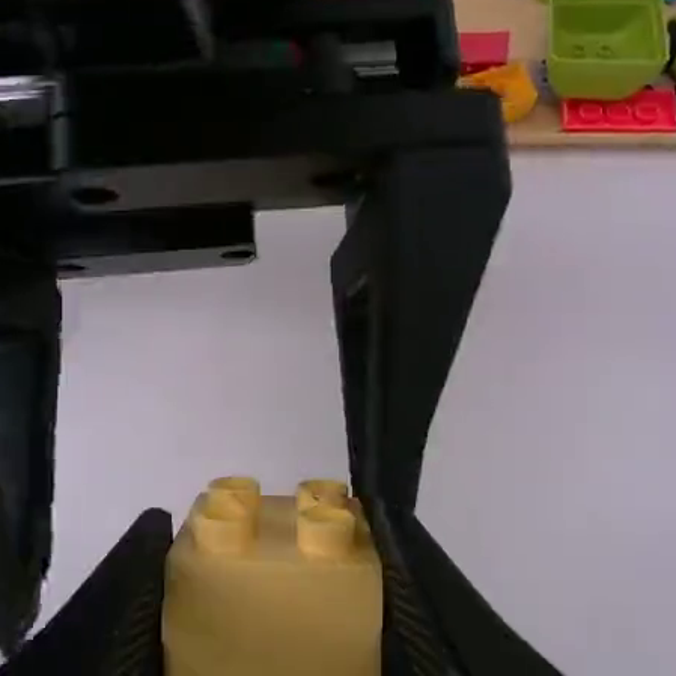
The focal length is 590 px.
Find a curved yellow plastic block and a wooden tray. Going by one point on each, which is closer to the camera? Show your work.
Curved yellow plastic block: pixel (509, 80), depth ≈ 37.7 cm
Wooden tray: pixel (482, 6), depth ≈ 44.2 cm
Comparison: 37.7 < 44.2
Answer: curved yellow plastic block
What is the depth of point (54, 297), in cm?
14.7
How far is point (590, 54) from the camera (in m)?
0.373
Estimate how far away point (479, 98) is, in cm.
8.9
